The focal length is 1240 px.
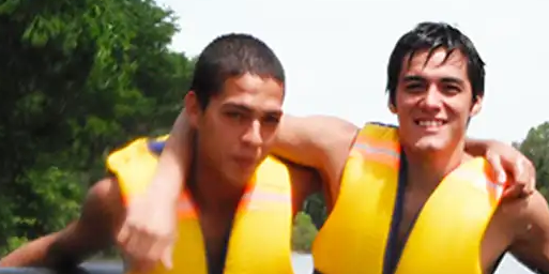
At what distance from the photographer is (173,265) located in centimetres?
406

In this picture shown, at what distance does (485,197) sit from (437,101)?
0.36m

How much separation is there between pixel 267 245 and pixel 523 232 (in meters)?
0.91

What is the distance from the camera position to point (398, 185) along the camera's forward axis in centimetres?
424

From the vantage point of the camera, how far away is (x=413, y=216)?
417 cm

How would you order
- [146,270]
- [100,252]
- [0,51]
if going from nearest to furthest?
[146,270], [100,252], [0,51]

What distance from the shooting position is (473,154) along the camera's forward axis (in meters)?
4.41

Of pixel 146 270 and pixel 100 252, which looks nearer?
pixel 146 270

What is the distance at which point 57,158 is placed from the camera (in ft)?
88.3

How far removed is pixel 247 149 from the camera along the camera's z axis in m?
3.93

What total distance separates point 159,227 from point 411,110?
3.28ft

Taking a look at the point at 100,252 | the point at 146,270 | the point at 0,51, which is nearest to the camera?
the point at 146,270

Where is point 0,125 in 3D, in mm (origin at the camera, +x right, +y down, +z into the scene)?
(-5124, -205, 23277)

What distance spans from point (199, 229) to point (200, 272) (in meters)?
0.14

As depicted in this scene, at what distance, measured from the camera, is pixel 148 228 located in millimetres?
3663

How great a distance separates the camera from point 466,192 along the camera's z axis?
13.5 ft

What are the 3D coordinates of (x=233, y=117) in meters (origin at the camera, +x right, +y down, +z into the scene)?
(-0.13, -0.06, 3.90)

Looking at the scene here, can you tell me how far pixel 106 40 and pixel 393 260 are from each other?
735 inches

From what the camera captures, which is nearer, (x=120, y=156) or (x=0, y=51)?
(x=120, y=156)

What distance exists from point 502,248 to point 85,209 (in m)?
1.46

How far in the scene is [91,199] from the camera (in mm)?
4303

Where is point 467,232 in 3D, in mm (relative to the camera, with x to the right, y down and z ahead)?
(637, 316, 4076)

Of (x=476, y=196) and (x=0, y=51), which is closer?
(x=476, y=196)
